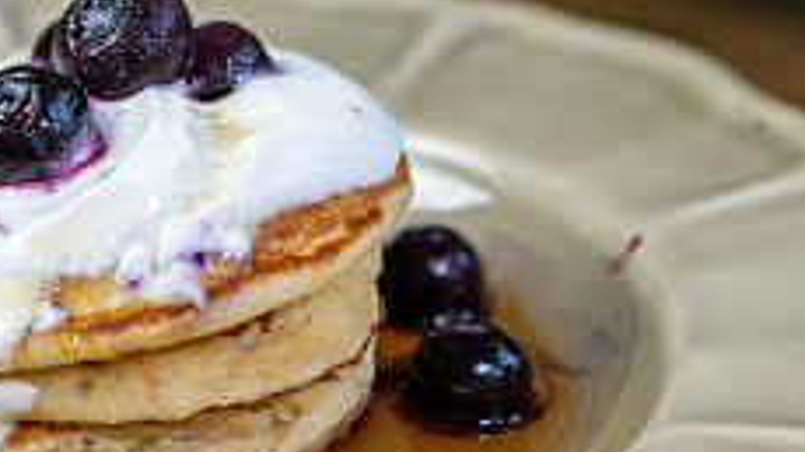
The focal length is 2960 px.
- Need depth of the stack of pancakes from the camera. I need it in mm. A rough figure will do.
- 344mm
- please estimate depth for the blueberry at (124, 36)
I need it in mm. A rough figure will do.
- 351mm
